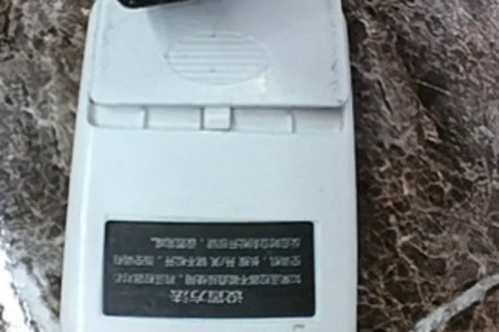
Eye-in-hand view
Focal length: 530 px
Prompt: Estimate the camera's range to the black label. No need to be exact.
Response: 89 mm

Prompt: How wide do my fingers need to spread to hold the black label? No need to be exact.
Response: 16 mm

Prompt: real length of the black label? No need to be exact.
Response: 36 mm

